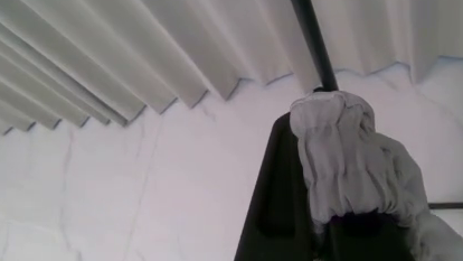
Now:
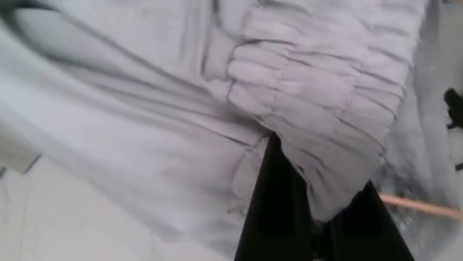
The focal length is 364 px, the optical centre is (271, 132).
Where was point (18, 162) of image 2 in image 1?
[157, 103]
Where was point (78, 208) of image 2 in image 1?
[198, 162]
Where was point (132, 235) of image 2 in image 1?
[239, 204]
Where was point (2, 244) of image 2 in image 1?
[132, 174]
